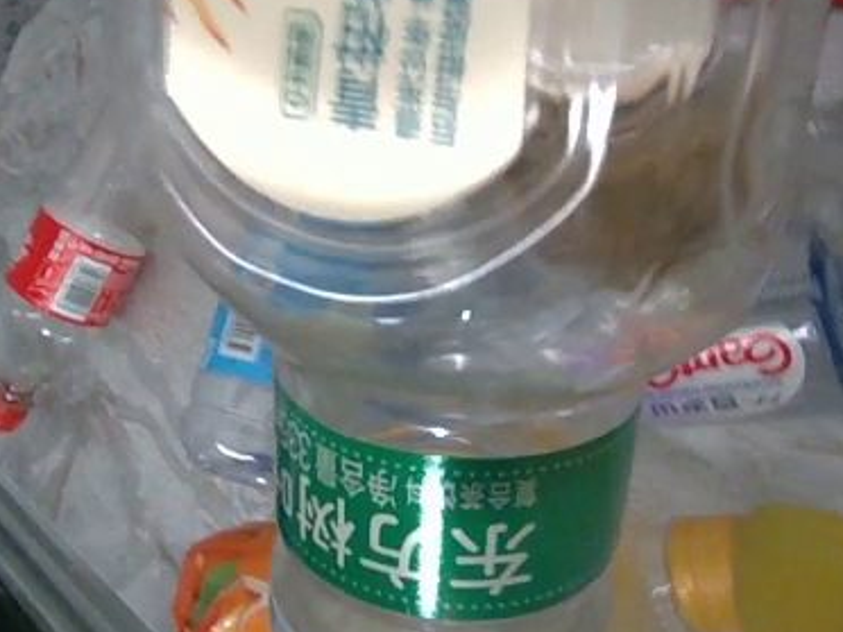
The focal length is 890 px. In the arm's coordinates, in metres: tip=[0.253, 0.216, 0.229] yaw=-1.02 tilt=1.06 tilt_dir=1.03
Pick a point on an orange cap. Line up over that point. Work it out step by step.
Orange cap: pixel (699, 542)
Spot straight below the gripper: (357, 555)
Error right in the image ≈ -0.024 m (measured in the arm's xy plane; from this camera angle, the point appears right of the landing spot)
Error up in the image ≈ 0.014 m
Image right, in the arm's axes = (cos(yaw), sin(yaw)) = (cos(-1.02), sin(-1.02)) = (0.523, -0.852)
Image up, in the arm's axes = (-sin(yaw), cos(yaw)) = (0.852, 0.523)
Move = error right × image right + error up × image up = -0.024 × (0.523, -0.852) + 0.014 × (0.852, 0.523) = (-0.001, 0.028) m
Goal = tip + move = (0.253, 0.216) + (-0.001, 0.028) = (0.252, 0.244) m
Distance to move = √((-0.001)² + 0.028²) = 0.028 m
Lined up already (within 0.02 m)? 0.028 ≥ 0.02, so no
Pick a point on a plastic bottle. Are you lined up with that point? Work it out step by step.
Plastic bottle: pixel (835, 320)
Spot straight below the gripper: (357, 555)
Error right in the image ≈ 0.022 m
Error up in the image ≈ 0.063 m
Image right, in the arm's axes = (cos(yaw), sin(yaw)) = (cos(-1.02), sin(-1.02)) = (0.523, -0.852)
Image up, in the arm's axes = (-sin(yaw), cos(yaw)) = (0.852, 0.523)
Move = error right × image right + error up × image up = 0.022 × (0.523, -0.852) + 0.063 × (0.852, 0.523) = (0.065, 0.014) m
Goal = tip + move = (0.253, 0.216) + (0.065, 0.014) = (0.318, 0.230) m
Distance to move = √(0.065² + 0.014²) = 0.066 m
Lined up (within 0.02 m)? 0.066 ≥ 0.02, so no
